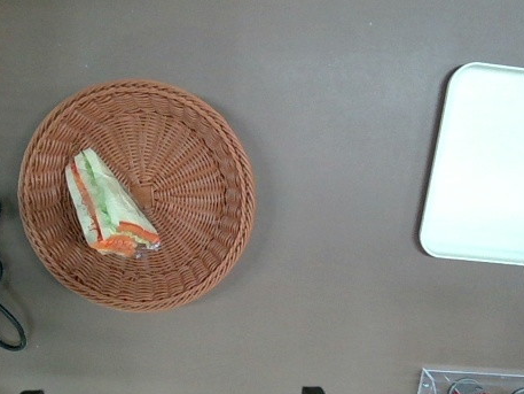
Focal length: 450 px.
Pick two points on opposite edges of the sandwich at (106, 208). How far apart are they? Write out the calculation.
Actual size ≈ 7.0 cm
Edge pixels: (82, 227), (127, 193)
Size in the image = sqrt((127 - 82)^2 + (227 - 193)^2) = 56 px
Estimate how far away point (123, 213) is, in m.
0.521
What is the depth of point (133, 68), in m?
0.579
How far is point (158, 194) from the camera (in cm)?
60.0
